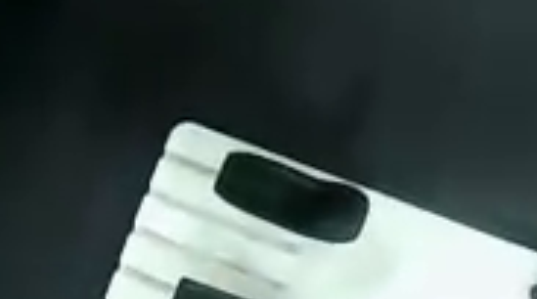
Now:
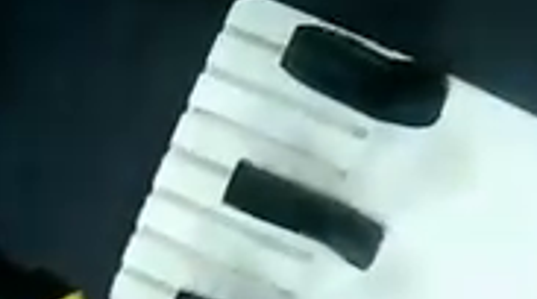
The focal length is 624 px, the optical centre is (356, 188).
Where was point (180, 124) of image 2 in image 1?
[127, 244]
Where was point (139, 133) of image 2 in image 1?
[90, 254]
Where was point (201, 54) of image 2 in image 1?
[144, 178]
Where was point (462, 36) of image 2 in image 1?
[383, 153]
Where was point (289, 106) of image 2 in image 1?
[225, 227]
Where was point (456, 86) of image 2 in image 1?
[377, 201]
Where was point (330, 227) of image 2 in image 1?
out of view
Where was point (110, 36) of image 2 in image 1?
[61, 163]
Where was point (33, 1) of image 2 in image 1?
out of view
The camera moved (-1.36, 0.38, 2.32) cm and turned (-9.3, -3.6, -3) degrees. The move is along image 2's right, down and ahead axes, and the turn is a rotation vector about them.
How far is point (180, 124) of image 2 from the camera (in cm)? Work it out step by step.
In image 1: (127, 244)
Lens distortion: too large to triangulate
Depth by eye ≈ 26.8 cm
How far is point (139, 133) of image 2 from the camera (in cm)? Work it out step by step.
In image 1: (90, 254)
Lens distortion: too large to triangulate
Depth by eye ≈ 27.4 cm
